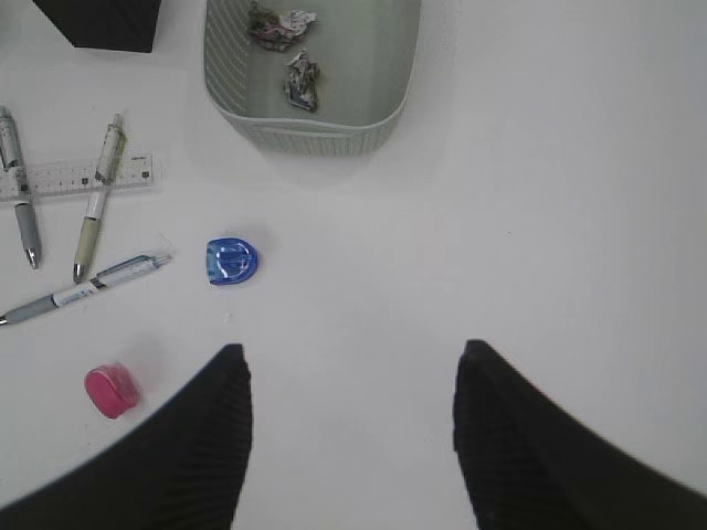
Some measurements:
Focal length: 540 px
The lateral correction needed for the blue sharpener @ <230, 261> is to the left.
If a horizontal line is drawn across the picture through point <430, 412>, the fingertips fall above it.
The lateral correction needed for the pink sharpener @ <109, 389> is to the left.
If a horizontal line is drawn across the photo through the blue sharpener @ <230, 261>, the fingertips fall below it.
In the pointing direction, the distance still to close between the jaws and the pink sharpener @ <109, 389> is 22 cm.
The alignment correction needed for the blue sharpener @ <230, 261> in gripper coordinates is 9 cm left and 12 cm down.
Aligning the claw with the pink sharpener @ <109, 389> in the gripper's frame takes 17 cm left and 19 cm down.
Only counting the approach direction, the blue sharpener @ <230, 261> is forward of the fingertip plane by 30 cm.
